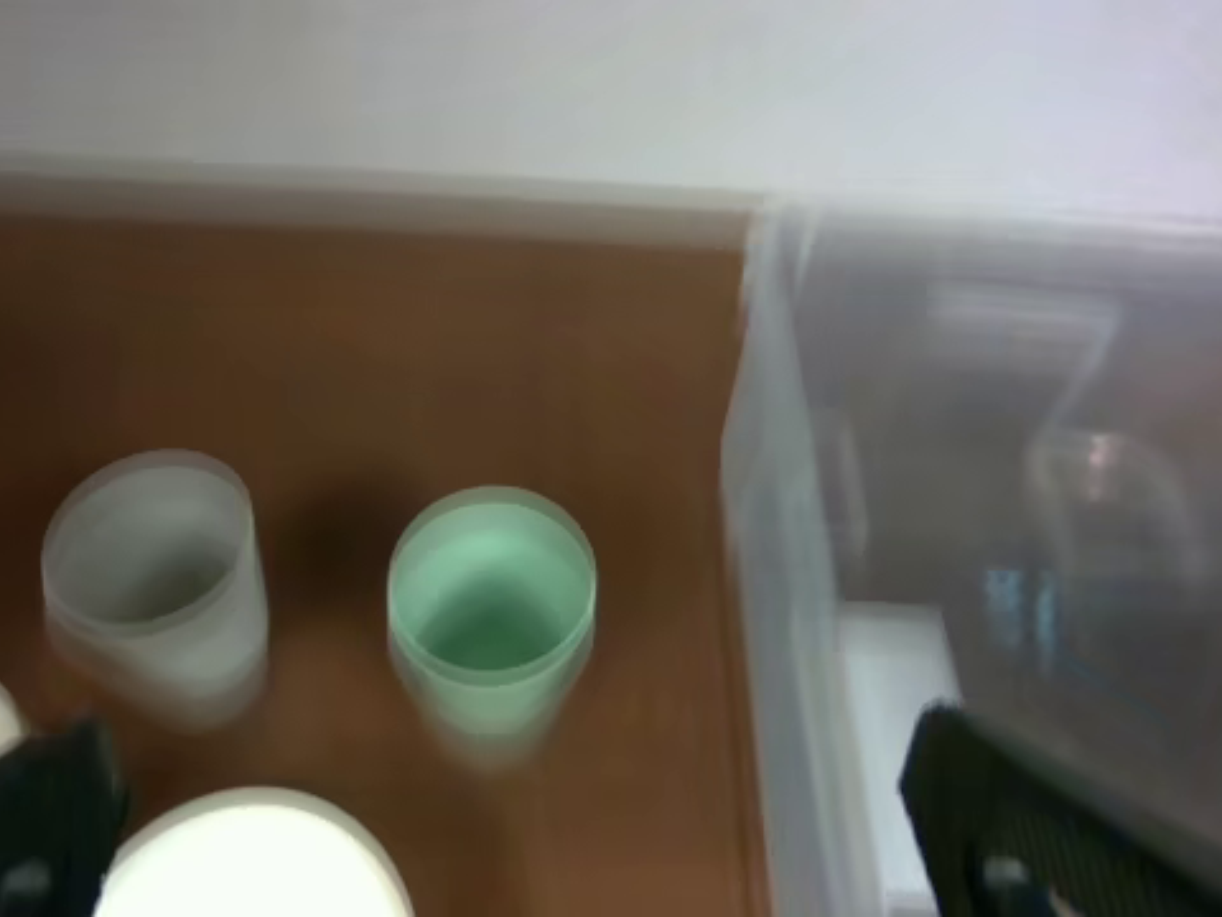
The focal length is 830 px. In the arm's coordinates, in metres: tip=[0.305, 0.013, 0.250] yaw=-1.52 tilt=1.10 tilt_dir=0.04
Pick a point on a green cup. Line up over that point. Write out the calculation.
Green cup: pixel (495, 574)
Going straight down, the gripper lands: below the image
Error right in the image: about -0.005 m
Error up in the image: about 0.150 m
Image right, in the arm's axes = (cos(yaw), sin(yaw)) = (cos(-1.52), sin(-1.52)) = (0.051, -0.999)
Image up, in the arm's axes = (-sin(yaw), cos(yaw)) = (0.999, 0.051)
Move = error right * image right + error up * image up = -0.005 * (0.051, -0.999) + 0.150 * (0.999, 0.051) = (0.150, 0.013) m
Goal = tip + move = (0.305, 0.013) + (0.150, 0.013) = (0.455, 0.026) m
Distance to move = sqrt(0.150^2 + 0.013^2) = 0.151 m
Lined up to begin with (within 0.02 m)? 0.151 >= 0.02, so no
